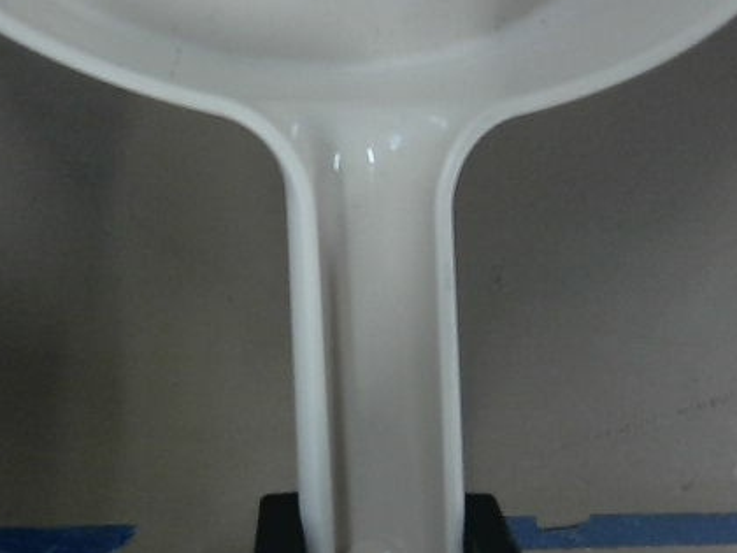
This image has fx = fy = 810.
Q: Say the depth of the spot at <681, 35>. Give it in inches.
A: 6.3 inches
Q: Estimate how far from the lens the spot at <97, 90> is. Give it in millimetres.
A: 193 millimetres
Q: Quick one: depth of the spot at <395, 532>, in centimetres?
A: 14.9 centimetres
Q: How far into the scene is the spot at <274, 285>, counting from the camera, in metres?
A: 0.210 metres
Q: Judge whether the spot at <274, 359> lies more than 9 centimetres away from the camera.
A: Yes
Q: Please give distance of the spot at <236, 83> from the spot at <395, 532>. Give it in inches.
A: 4.1 inches
